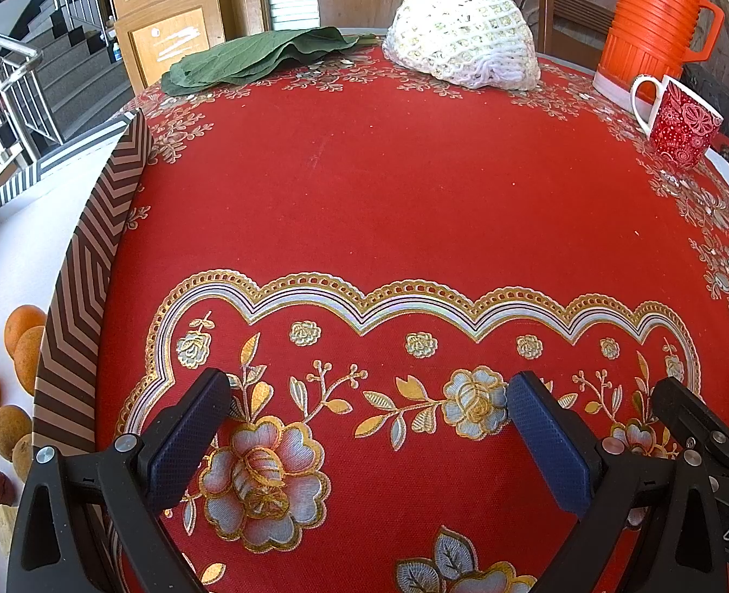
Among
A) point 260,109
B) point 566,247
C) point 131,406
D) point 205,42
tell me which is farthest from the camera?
point 205,42

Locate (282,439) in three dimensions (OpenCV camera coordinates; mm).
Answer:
(-28, 49, 105)

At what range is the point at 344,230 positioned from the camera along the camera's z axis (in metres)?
0.16

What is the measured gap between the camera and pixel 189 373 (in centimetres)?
11.7

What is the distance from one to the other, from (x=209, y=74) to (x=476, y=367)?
1.275 ft

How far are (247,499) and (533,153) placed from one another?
257 millimetres

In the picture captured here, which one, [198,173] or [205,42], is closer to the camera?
[198,173]

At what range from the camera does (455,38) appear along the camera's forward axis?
0.22 m

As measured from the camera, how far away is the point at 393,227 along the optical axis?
0.16 m

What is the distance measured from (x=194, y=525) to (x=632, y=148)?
418mm

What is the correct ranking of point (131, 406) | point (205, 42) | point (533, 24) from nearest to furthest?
point (131, 406) → point (533, 24) → point (205, 42)

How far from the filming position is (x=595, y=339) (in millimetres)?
122

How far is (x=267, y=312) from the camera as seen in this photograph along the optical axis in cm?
13.3

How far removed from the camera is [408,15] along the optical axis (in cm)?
23.4

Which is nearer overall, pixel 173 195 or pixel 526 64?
pixel 173 195

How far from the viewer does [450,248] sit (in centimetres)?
15.0

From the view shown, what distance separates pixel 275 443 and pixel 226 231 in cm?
10.8

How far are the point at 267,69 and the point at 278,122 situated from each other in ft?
0.41

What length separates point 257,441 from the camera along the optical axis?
10.4 cm

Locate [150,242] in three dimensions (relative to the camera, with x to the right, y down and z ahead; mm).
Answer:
(-119, -29, 157)

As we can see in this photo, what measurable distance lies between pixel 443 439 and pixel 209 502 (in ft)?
0.28

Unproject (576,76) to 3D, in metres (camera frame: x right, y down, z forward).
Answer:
(0.317, -0.325, 0.343)

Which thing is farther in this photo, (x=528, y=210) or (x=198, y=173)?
(x=198, y=173)
